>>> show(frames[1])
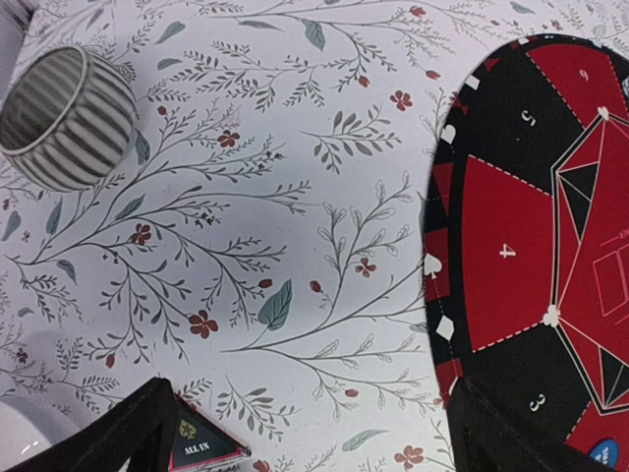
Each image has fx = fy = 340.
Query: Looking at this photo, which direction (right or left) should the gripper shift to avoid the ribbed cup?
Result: right
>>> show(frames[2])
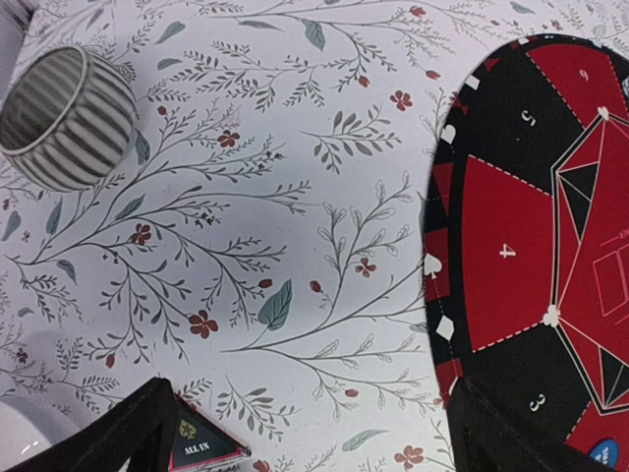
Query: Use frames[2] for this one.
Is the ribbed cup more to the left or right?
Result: left
